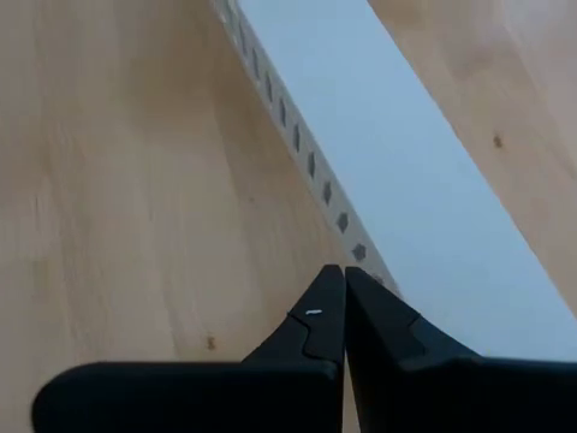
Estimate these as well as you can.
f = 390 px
(1) How far does pixel (260,181) lie from the point of view of this shot, in mm? Tell me briefly.
Solution: Pixel (260,181) has a depth from the camera of 204 millimeters.
(2) How far does pixel (160,168) lie from the point of view of this shot, in mm? Tell me briefly.
Solution: Pixel (160,168) has a depth from the camera of 207 millimeters.
(3) How far does pixel (70,219) lie from the point of view of this shot, in mm? Tell me briefly.
Solution: Pixel (70,219) has a depth from the camera of 199 millimeters.
(4) How far does pixel (31,331) lie from the point of view of this shot, in mm? Tell me briefly.
Solution: Pixel (31,331) has a depth from the camera of 182 millimeters.
